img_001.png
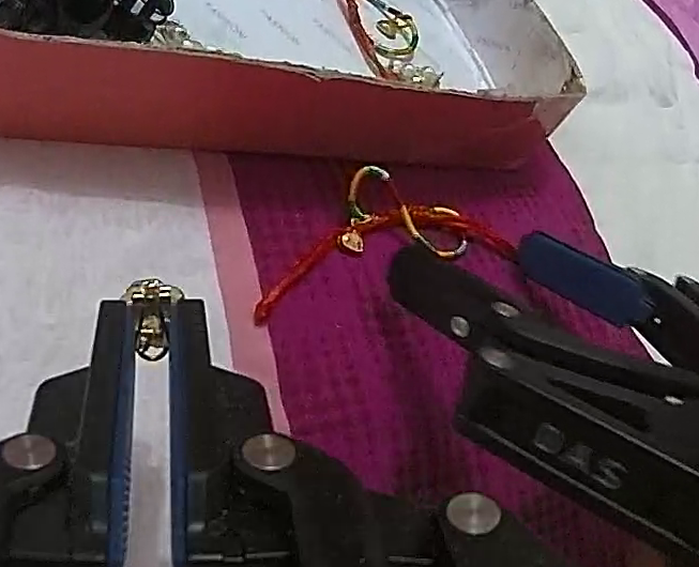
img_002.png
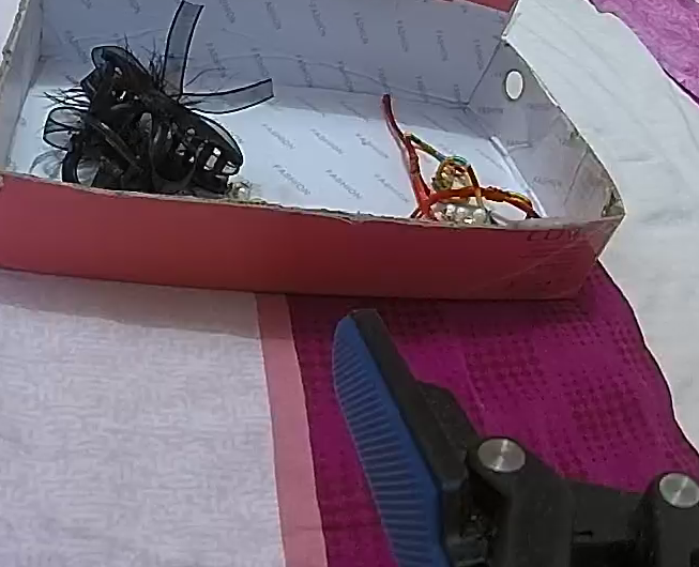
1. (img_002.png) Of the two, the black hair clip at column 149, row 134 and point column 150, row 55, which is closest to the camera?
Of the two, the black hair clip at column 149, row 134 and point column 150, row 55, the one nearest the camera is the black hair clip at column 149, row 134.
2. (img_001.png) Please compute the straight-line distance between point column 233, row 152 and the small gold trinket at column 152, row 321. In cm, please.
Between point column 233, row 152 and the small gold trinket at column 152, row 321, the distance is 11.0 centimetres.
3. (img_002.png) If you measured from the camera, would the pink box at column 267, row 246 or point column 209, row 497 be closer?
Checking the pink box at column 267, row 246 against point column 209, row 497, the one with less depth is point column 209, row 497.
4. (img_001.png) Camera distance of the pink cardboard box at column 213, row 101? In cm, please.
Relative to the camera, the pink cardboard box at column 213, row 101 sits at a depth of 18.3 centimetres.
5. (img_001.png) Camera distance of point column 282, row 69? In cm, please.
The z-distance from the camera to point column 282, row 69 is 17.8 centimetres.
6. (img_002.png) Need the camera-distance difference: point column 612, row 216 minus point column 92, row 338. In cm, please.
Measured from the camera, point column 612, row 216 sits behind point column 92, row 338 by 7.1 centimetres.
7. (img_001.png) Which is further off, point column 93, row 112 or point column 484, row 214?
Checking point column 93, row 112 against point column 484, row 214, the farther from the camera turns out to be point column 484, row 214.
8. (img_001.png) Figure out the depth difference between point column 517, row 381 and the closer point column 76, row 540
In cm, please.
From the camera, point column 517, row 381 is more distant than point column 76, row 540 by 6.4 centimetres.
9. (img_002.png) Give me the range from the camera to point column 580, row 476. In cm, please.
The distance between the lens and point column 580, row 476 is 23.3 centimetres.
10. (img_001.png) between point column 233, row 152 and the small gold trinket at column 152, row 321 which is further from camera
Of point column 233, row 152 and the small gold trinket at column 152, row 321, the one farther from the camera is point column 233, row 152.
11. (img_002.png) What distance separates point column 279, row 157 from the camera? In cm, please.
The distance between the camera and point column 279, row 157 comes out to 30.9 centimetres.
